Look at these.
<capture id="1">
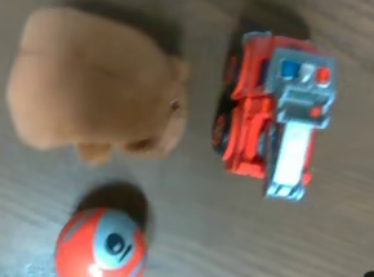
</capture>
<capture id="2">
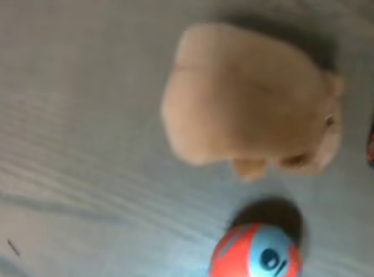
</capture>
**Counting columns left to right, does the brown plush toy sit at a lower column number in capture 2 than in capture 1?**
No

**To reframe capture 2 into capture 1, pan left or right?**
Right

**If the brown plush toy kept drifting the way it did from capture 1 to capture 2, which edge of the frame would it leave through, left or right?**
Right

